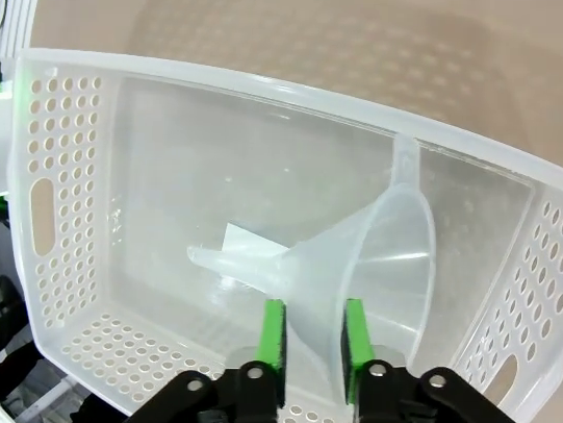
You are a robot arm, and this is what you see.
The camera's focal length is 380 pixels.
<question>Find the depth of pixel (411, 203). Measure in centimetres. Format: JSON</question>
<answer>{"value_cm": 17.9}</answer>
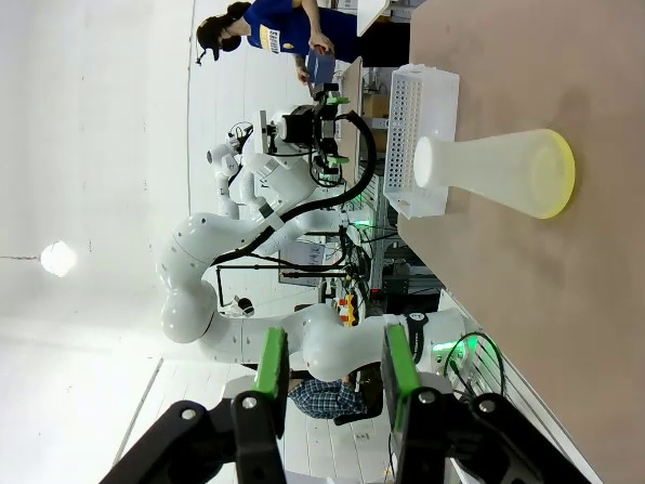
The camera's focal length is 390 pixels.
<question>Find the depth of pixel (195, 108). Measure in centimetres. Format: JSON</question>
<answer>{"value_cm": 435.2}</answer>
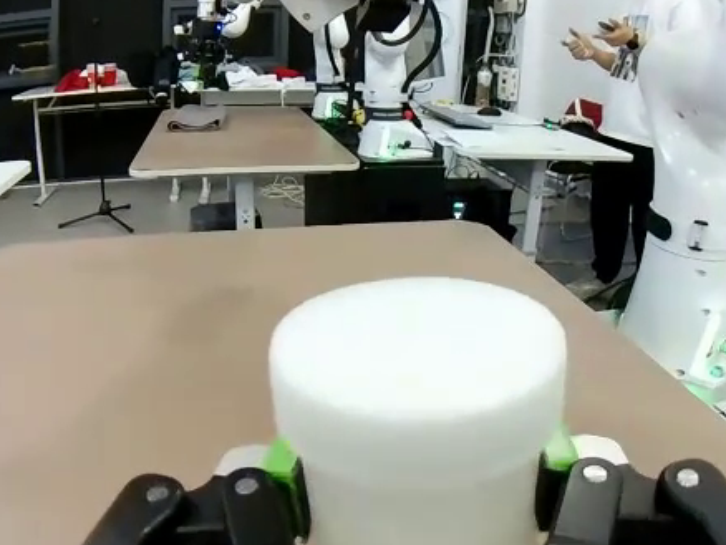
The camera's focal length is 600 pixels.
<question>Find the depth of pixel (2, 241). Measure in centimetres. Format: JSON</question>
<answer>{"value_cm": 309.3}</answer>
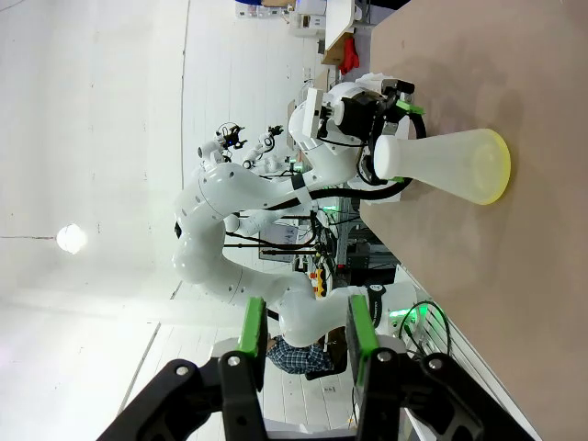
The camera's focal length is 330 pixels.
<question>Find the depth of pixel (242, 385). Measure in centimetres. Format: JSON</question>
<answer>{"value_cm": 9.3}</answer>
